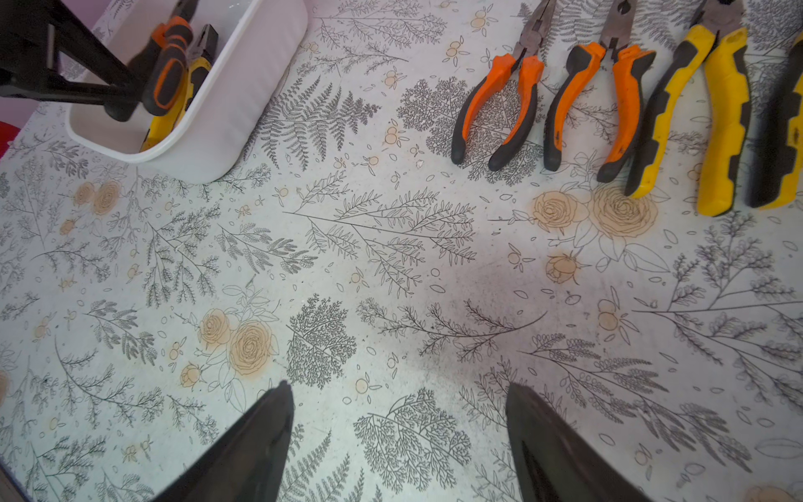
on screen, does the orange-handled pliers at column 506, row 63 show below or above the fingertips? above
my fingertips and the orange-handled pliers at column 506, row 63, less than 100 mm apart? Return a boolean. false
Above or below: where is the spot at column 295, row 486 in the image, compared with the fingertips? below
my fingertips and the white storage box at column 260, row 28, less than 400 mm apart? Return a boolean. true
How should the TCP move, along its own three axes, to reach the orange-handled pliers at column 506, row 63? right 84 mm, then up 108 mm, then forward 194 mm
